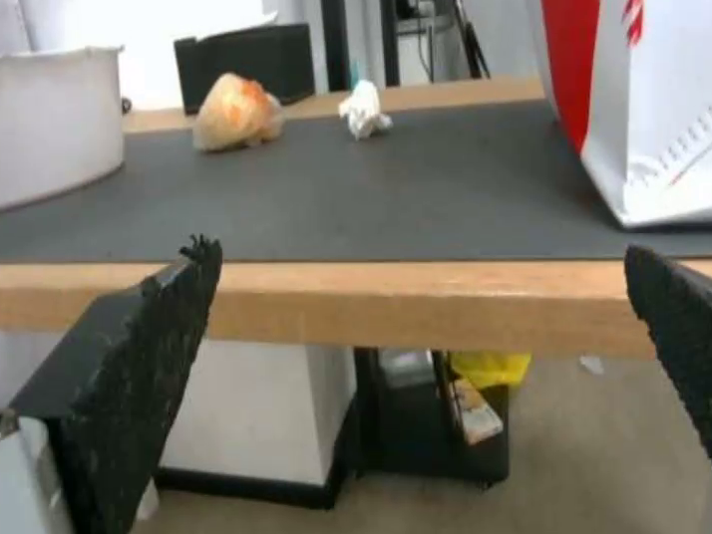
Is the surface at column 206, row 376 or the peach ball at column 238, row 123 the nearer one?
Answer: peach ball at column 238, row 123
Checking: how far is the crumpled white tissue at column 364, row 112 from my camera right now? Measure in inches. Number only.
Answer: 19.3
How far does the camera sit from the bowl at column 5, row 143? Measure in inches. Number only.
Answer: 16.6
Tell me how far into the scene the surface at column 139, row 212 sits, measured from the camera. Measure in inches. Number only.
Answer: 14.9
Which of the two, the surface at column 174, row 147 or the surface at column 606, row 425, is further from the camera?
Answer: surface at column 606, row 425
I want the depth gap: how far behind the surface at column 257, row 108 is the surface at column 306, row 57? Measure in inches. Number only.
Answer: 14.5
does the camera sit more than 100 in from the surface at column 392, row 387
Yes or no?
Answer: No
